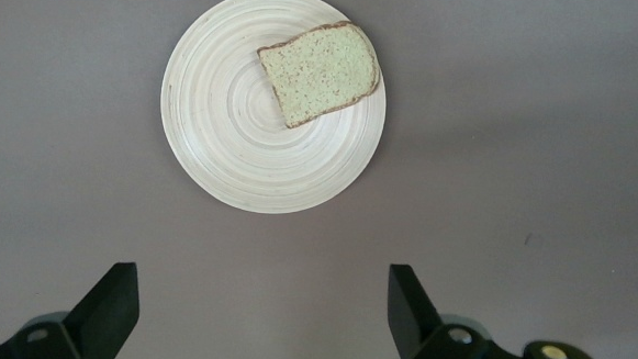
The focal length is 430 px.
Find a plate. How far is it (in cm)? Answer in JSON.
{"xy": [228, 137], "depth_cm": 60.5}
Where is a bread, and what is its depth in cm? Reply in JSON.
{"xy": [324, 69], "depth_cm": 55.6}
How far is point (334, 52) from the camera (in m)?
0.546
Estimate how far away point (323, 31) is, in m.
0.541
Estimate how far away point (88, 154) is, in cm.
62.9
